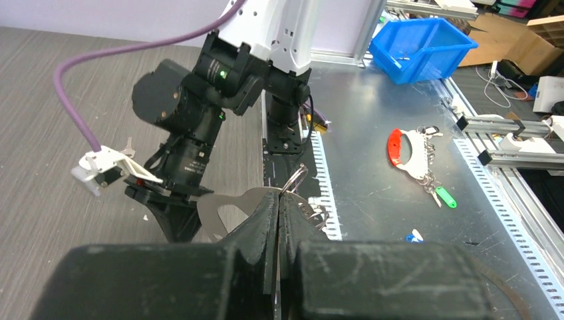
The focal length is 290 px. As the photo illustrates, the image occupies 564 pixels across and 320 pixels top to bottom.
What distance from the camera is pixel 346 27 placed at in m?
0.799

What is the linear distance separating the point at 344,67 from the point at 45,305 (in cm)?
87.1

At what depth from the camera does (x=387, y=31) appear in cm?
81.2

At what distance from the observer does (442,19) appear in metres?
0.849

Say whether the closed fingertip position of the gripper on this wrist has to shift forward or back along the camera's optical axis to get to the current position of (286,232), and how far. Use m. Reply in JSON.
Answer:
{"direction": "back", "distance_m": 0.060}

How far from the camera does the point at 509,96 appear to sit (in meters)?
2.516

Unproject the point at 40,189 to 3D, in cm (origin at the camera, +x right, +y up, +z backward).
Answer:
(-38.7, -4.4, -45.7)

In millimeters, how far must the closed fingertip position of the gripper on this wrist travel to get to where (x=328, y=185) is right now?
412

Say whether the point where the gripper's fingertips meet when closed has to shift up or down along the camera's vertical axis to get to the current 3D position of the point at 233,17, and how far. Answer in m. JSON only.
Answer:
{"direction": "up", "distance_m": 0.188}

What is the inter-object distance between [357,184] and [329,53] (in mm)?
463

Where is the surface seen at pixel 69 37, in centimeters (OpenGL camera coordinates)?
(-53.6, 31.5, -71.8)

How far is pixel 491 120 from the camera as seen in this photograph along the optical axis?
73.3 cm

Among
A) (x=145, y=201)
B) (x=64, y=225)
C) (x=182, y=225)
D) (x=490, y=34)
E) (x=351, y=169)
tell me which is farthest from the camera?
(x=490, y=34)

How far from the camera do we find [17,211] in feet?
1.409

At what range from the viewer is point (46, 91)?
590 mm

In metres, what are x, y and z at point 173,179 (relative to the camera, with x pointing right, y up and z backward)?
(-0.126, -0.021, -0.336)

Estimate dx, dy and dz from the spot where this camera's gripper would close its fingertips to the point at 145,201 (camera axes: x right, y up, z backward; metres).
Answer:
(-0.149, -0.026, -0.169)

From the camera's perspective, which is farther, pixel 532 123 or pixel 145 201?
pixel 532 123

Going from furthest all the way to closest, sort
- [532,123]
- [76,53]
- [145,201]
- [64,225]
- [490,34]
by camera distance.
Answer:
[490,34] → [532,123] → [76,53] → [64,225] → [145,201]

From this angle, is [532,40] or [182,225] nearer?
[182,225]

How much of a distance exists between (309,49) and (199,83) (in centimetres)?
25.1

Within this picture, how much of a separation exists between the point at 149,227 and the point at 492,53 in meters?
3.544

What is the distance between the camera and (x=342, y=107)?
709mm

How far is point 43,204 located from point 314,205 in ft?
1.430

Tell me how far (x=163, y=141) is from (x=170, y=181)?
25.9cm

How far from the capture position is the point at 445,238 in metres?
0.514

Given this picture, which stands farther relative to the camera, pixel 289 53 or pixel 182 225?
pixel 289 53
